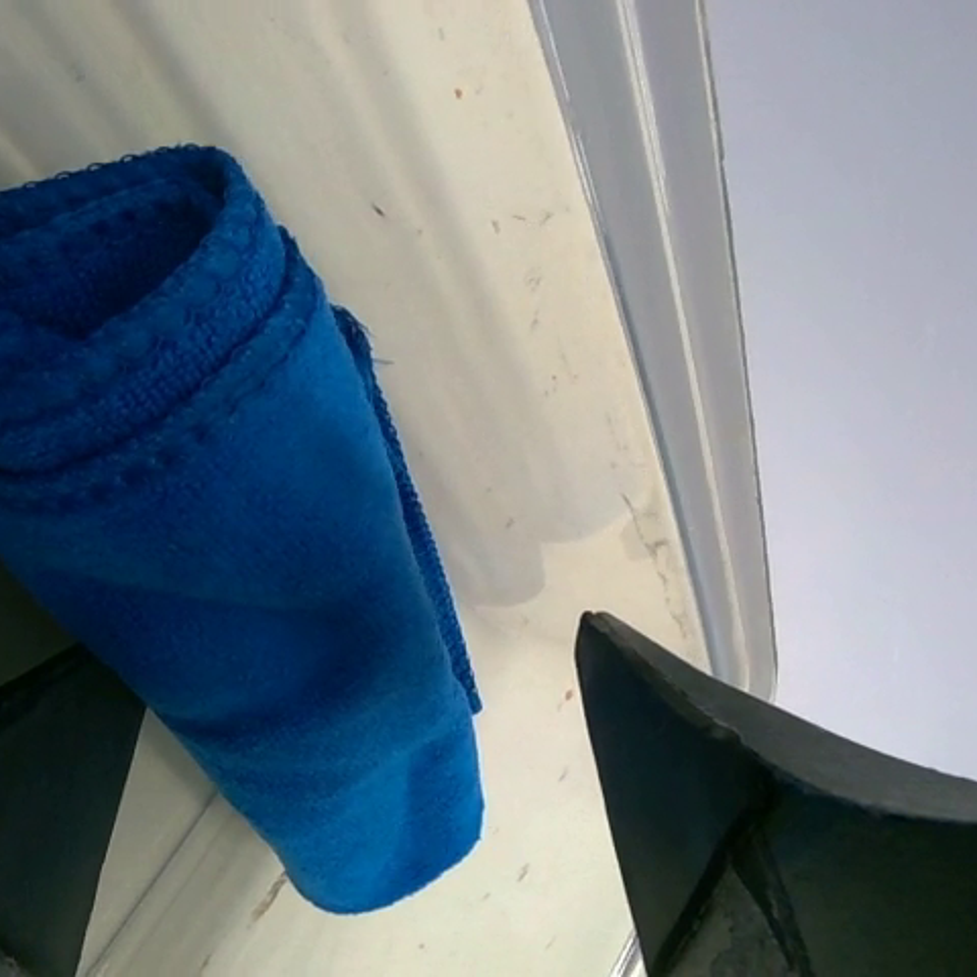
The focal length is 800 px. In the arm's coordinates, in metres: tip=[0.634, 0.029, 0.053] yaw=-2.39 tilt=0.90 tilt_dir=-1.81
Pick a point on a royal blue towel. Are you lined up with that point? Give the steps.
Royal blue towel: pixel (147, 391)
Spot straight below the gripper: (364, 626)
Gap right in the picture ≈ -0.043 m
Gap up in the picture ≈ 0.055 m
Picture right, in the arm's axes = (cos(yaw), sin(yaw)) = (cos(-2.39), sin(-2.39)) = (-0.731, -0.683)
Picture up, in the arm's axes = (-sin(yaw), cos(yaw)) = (0.683, -0.731)
Move = gap right × picture right + gap up × picture up = -0.043 × (-0.731, -0.683) + 0.055 × (0.683, -0.731) = (0.069, -0.011) m
Goal = tip + move = (0.634, 0.029) + (0.069, -0.011) = (0.703, 0.018) m
Length of the move = √(0.069² + (-0.011)²) = 0.070 m
Lined up (within 0.02 m)? 0.070 ≥ 0.02, so no
